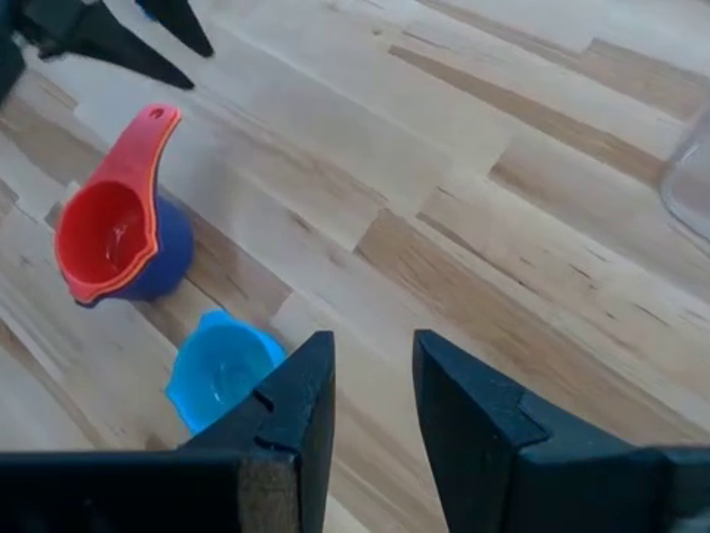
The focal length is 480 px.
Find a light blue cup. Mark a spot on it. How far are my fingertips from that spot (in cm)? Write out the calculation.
Where the fingertips would meet: at (378, 349), depth ≈ 10.9 cm
Light blue cup: at (230, 354), depth ≈ 31.6 cm
Ahead = object depth − fingertip depth = 31.6 − 10.9 = 20.7 cm
Right of the fingertips ≈ -7.8 cm
Down from the fingertips ≈ 3.8 cm
Total distance = √(ahead² + right² + down²) = √(20.7² + (-7.8)² + 3.8²) = 22.4 cm
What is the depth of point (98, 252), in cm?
34.5
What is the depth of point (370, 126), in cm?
34.3
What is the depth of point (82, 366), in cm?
37.6
